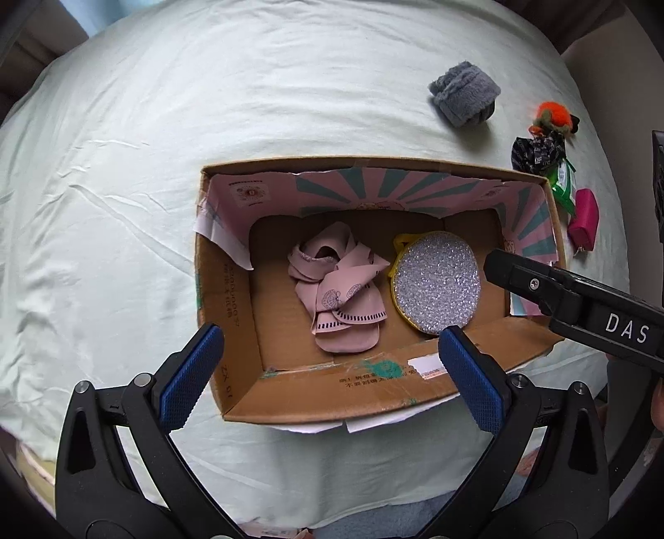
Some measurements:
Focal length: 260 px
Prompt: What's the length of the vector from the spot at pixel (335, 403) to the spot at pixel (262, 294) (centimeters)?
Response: My estimate is 12.4 cm.

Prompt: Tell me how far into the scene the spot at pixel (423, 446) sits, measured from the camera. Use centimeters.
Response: Its depth is about 23.3 cm.

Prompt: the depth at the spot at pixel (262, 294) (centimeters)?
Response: Estimated at 23.5 cm.

